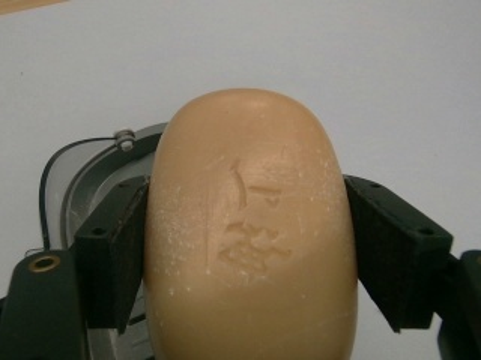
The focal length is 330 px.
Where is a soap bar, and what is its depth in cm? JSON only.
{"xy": [251, 260], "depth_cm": 7.0}
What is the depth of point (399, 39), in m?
0.272
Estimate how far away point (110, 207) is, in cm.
7.7
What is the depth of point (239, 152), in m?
0.081
